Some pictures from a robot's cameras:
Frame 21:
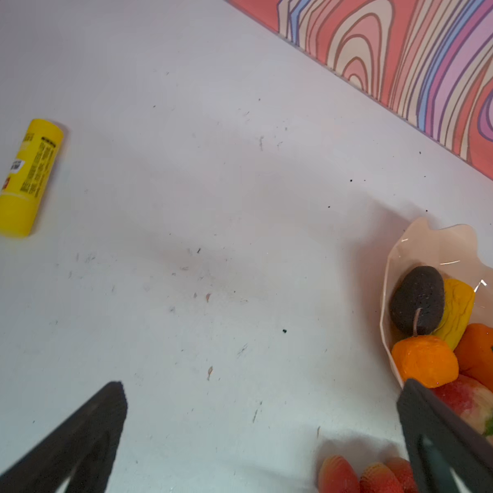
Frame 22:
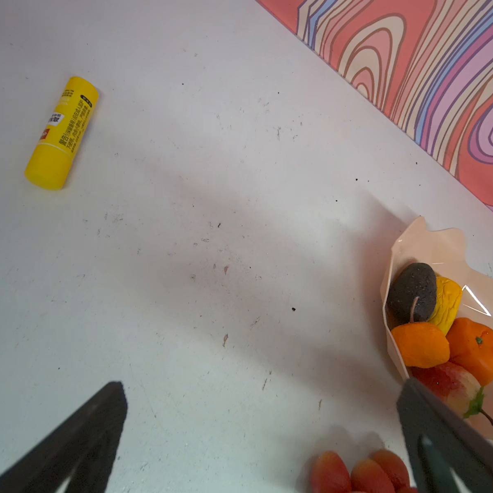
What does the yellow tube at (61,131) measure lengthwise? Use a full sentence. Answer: The object referred to as the yellow tube at (61,131) is roughly 3.9 inches long.
